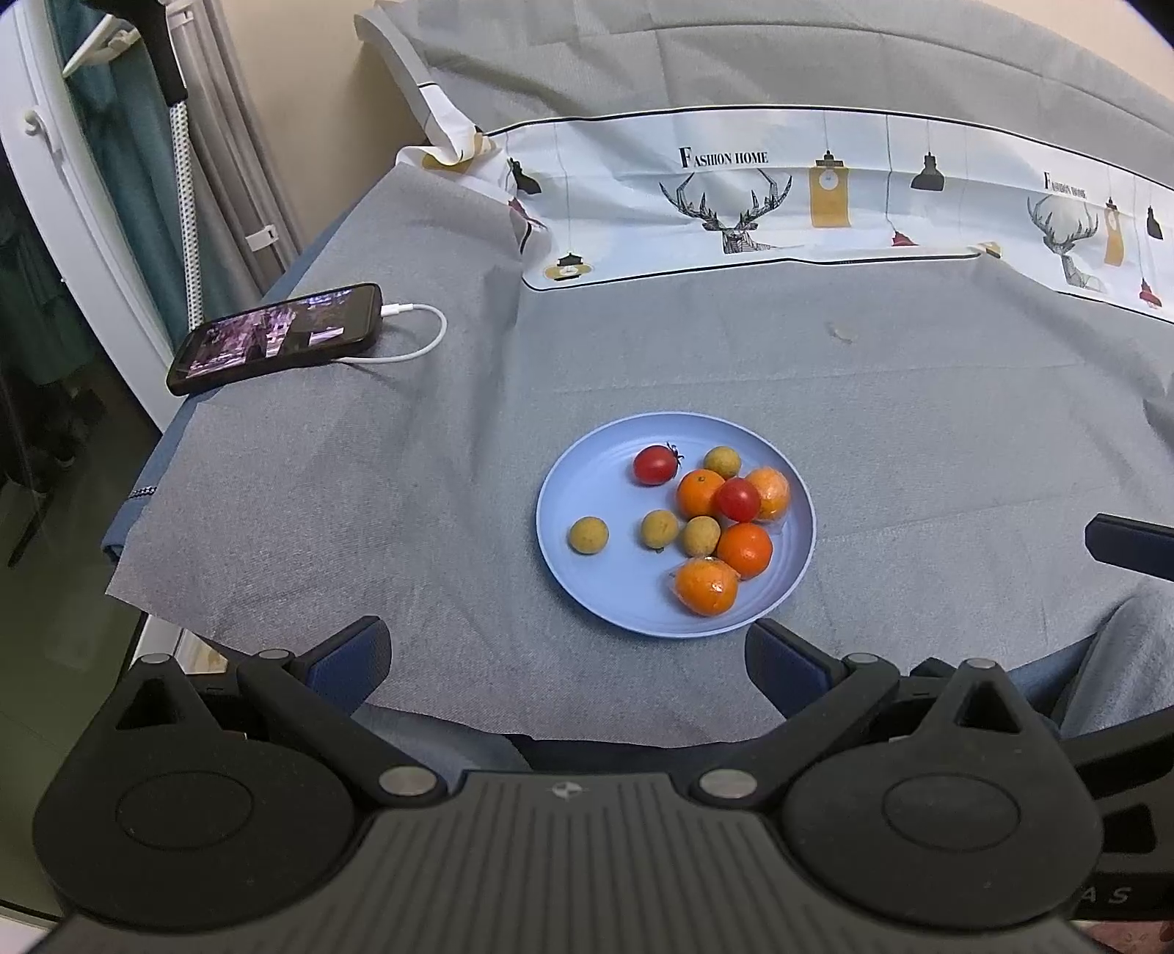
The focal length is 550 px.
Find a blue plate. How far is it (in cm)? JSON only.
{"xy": [625, 584], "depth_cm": 36.3}
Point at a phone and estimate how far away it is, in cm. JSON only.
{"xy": [323, 326], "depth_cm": 32.7}
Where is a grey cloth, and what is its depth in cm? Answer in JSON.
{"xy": [988, 409], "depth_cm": 42.7}
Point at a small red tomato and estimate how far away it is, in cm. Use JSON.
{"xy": [735, 498], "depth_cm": 35.2}
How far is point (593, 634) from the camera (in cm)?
34.4
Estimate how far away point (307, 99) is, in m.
0.710
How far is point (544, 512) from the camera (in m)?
0.387
